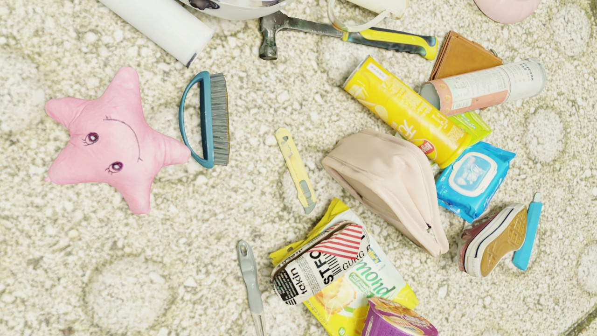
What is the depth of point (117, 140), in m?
0.55
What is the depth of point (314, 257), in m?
0.60
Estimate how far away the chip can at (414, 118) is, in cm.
69.8
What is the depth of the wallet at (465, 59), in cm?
79.7
